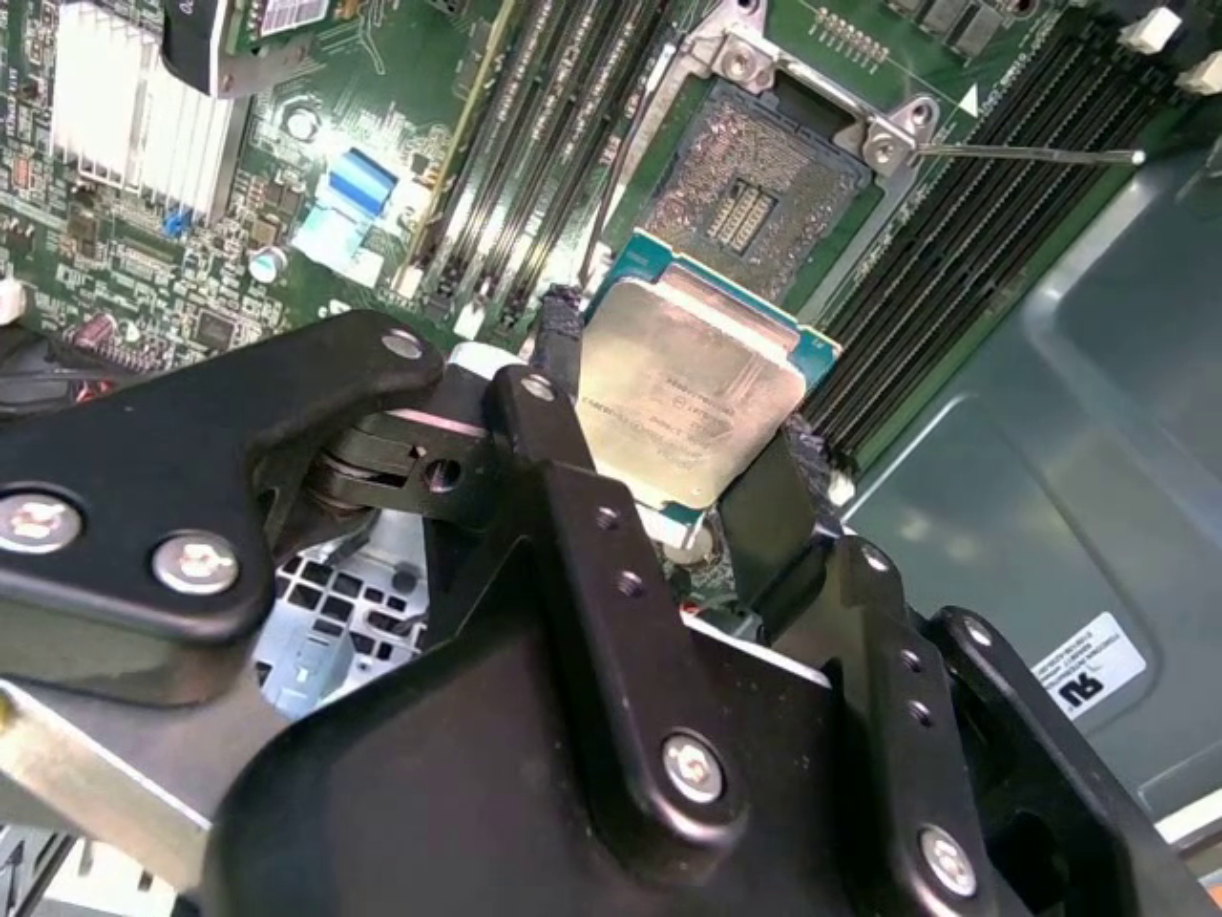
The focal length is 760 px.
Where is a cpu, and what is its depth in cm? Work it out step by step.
Pixel: (697, 373)
Edge pixels: (580, 341), (760, 449)
Apparent size = sqrt((760 - 580)^2 + (449 - 341)^2) = 210 px
Physical size ≈ 4.1 cm
Distance = focal length * physical size / apparent size = 760 * 4.1 / 210 = 14.8 cm
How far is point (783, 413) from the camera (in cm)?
14.7
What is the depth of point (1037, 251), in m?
0.22
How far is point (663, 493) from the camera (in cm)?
15.7
